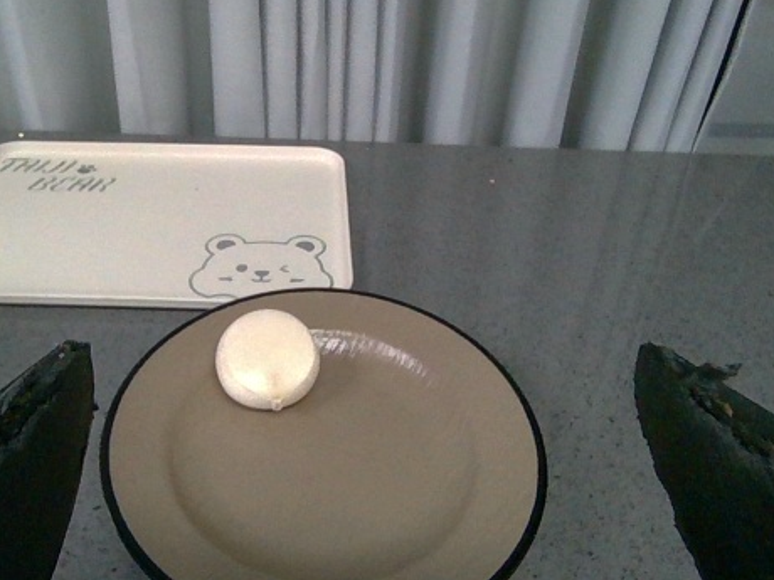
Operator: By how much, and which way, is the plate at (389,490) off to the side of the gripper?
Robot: 40 millimetres right
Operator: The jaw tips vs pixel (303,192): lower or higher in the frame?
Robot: lower
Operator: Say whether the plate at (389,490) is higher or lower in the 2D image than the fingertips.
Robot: lower
